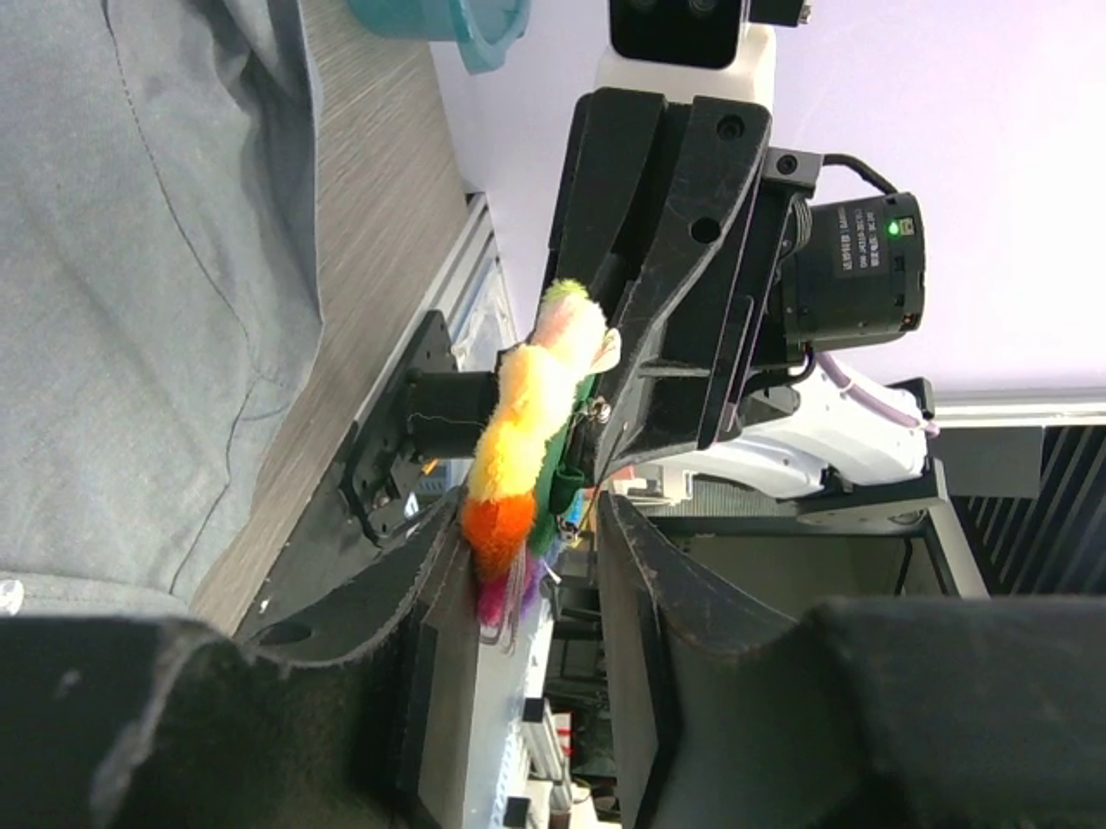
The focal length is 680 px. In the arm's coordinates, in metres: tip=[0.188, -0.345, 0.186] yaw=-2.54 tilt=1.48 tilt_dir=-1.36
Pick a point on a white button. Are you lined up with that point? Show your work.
White button: pixel (9, 588)
Spot straight below the gripper: (539, 501)
Offset right in the image ≈ 0.017 m (measured parallel to the ground, though from here the point appears left of the landing spot)
Offset up in the image ≈ -0.016 m
Image right, in the arm's axes = (cos(yaw), sin(yaw)) = (cos(-2.54), sin(-2.54)) = (-0.824, -0.566)
Image up, in the arm's axes = (-sin(yaw), cos(yaw)) = (0.566, -0.824)
Move = offset right · image right + offset up · image up = 0.017 · (-0.824, -0.566) + (-0.016) · (0.566, -0.824) = (-0.023, 0.004) m
Target = tip + move = (0.188, -0.345) + (-0.023, 0.004) = (0.165, -0.341) m
Length of the move = √((-0.023)² + 0.004²) = 0.023 m
Lined up (within 0.02 m)? 0.023 ≥ 0.02, so no
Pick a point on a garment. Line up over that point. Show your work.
Garment: pixel (163, 323)
Spot straight below the gripper: (539, 501)
Offset right in the image ≈ 0.060 m (measured parallel to the ground, though from here the point appears left of the landing spot)
Offset up in the image ≈ 0.087 m
Image right, in the arm's axes = (cos(yaw), sin(yaw)) = (cos(-2.54), sin(-2.54)) = (-0.824, -0.566)
Image up, in the arm's axes = (-sin(yaw), cos(yaw)) = (0.566, -0.824)
Move = offset right · image right + offset up · image up = 0.060 · (-0.824, -0.566) + 0.087 · (0.566, -0.824) = (0.000, -0.106) m
Target = tip + move = (0.188, -0.345) + (0.000, -0.106) = (0.188, -0.451) m
Length of the move = √(0.000² + (-0.106)²) = 0.106 m
Already lined up (within 0.02 m)? 0.106 ≥ 0.02, so no
